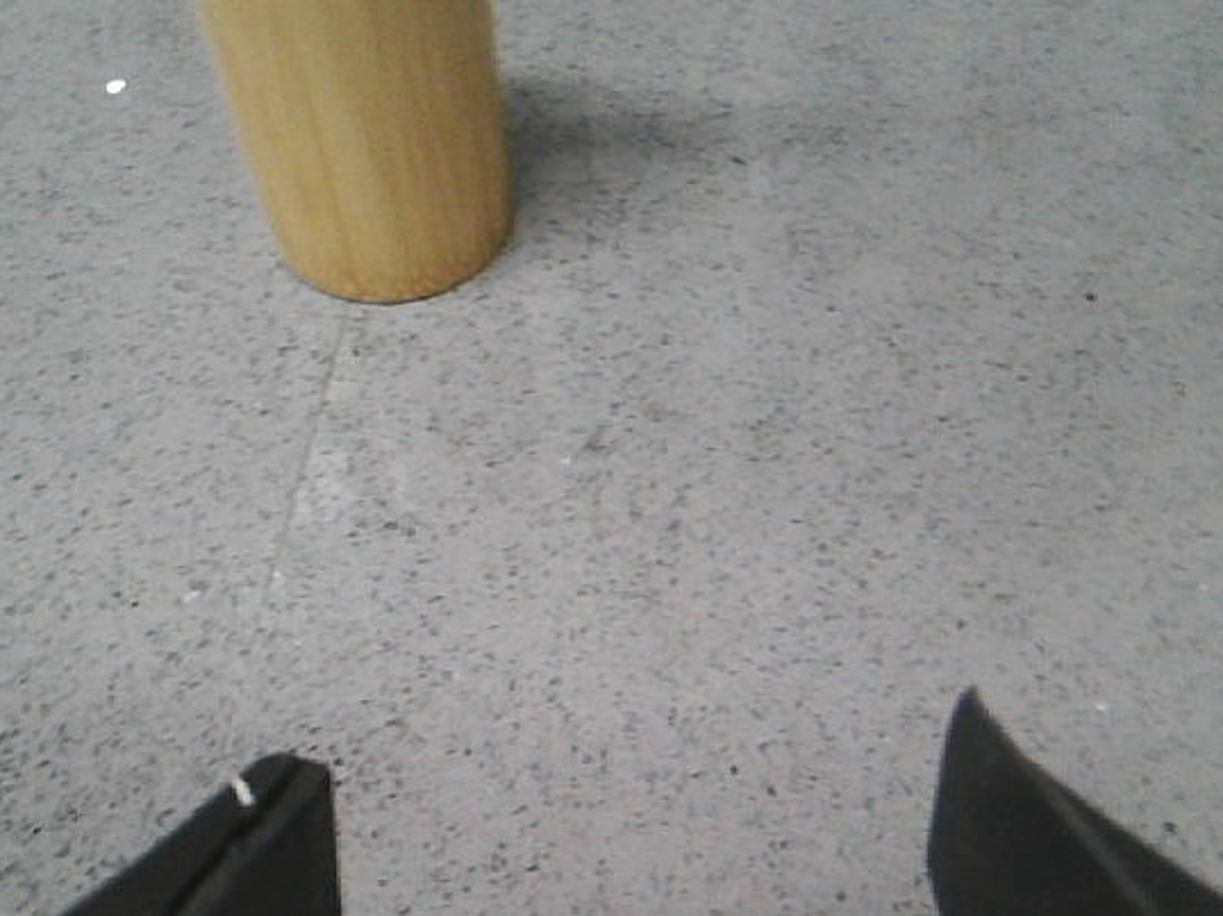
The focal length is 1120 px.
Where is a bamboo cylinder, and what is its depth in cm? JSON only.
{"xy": [364, 101], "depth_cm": 29.8}
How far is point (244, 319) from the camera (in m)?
0.358
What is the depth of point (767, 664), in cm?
29.3
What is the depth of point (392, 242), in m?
0.339
